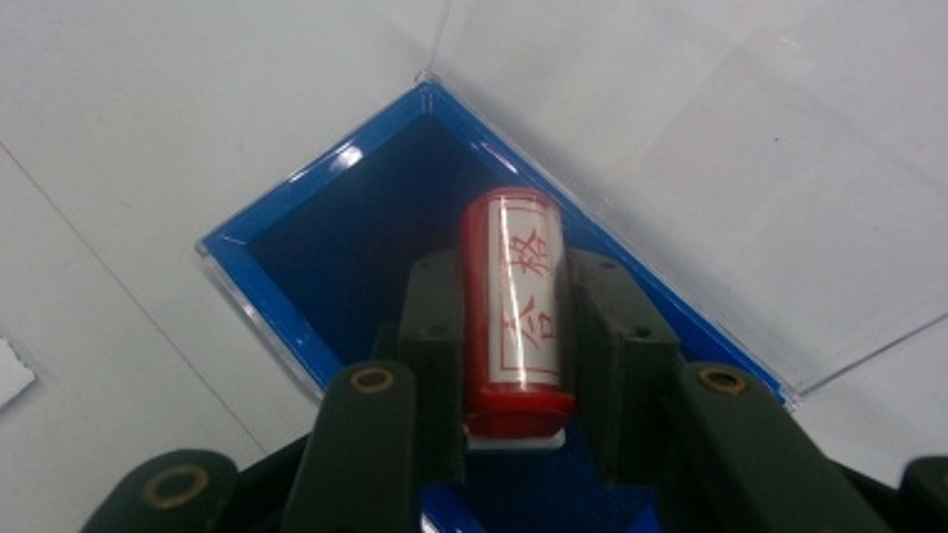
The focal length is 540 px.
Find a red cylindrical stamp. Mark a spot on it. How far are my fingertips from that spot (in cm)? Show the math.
Where the fingertips would meet: pixel (508, 297), depth ≈ 11.2 cm
Red cylindrical stamp: pixel (514, 272), depth ≈ 9.4 cm
Ahead = object depth - fingertip depth = 9.4 - 11.2 = -1.8 cm
Right of the fingertips ≈ 0.0 cm
Down from the fingertips ≈ -0.5 cm
Distance = sqrt(ahead^2 + right^2 + down^2) = sqrt((-1.8)^2 + 0.0^2 + (-0.5)^2) = 1.9 cm
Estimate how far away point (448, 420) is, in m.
0.08
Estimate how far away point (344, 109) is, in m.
0.18
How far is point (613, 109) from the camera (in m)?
0.18
